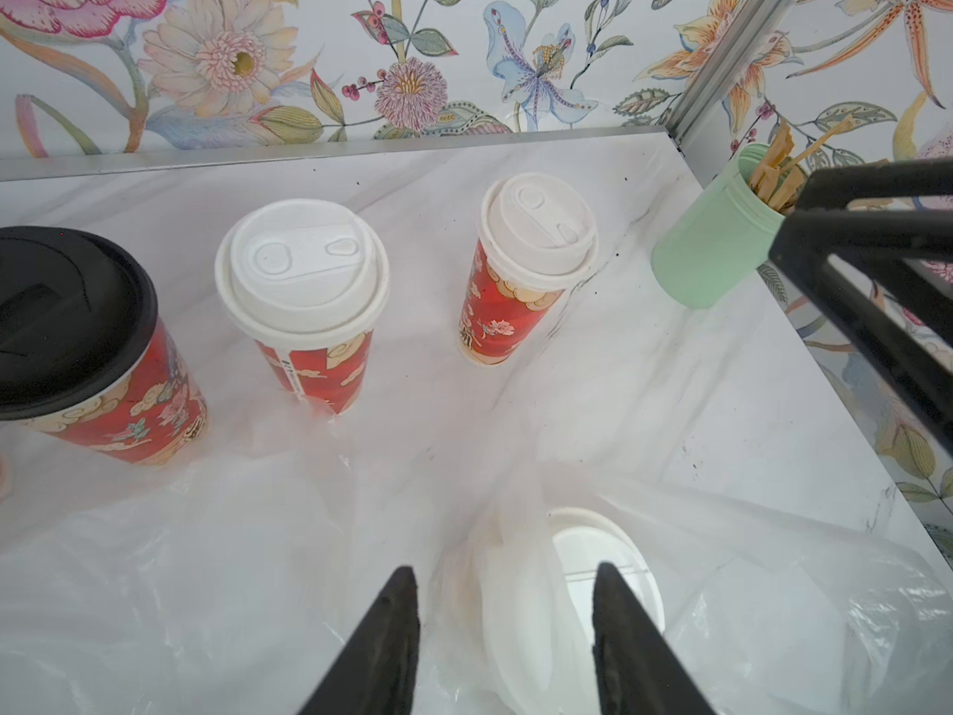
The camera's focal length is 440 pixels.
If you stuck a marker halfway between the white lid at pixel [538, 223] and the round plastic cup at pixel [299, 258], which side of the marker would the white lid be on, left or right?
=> right
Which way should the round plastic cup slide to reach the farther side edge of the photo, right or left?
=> right
